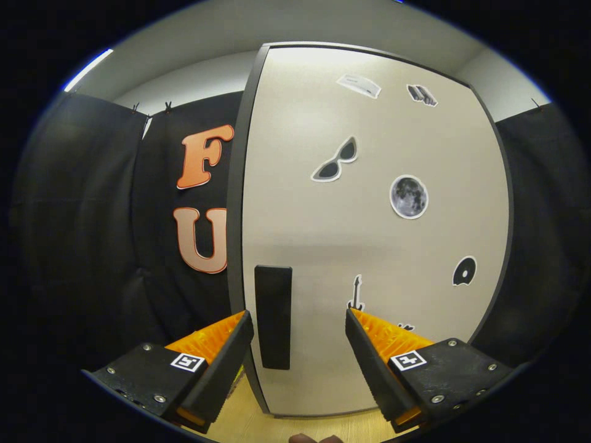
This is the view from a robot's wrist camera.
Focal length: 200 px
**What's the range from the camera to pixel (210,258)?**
Close to 742 millimetres.

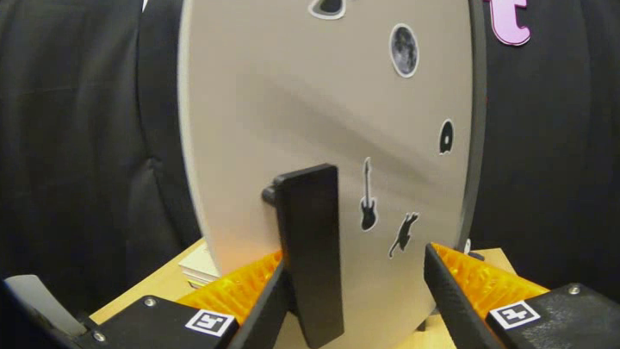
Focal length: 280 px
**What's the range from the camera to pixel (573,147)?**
Close to 649 millimetres.

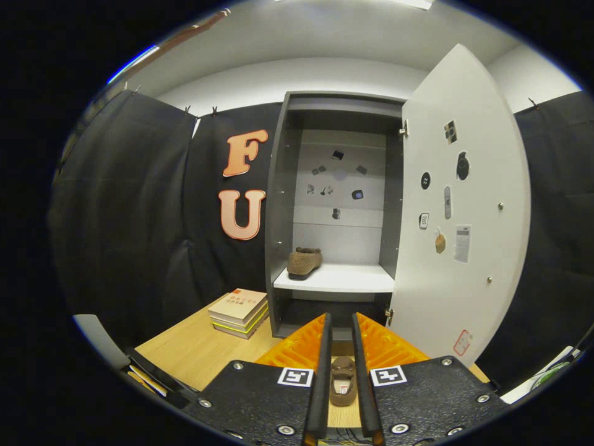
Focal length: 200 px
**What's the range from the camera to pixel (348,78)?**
Close to 1186 millimetres.

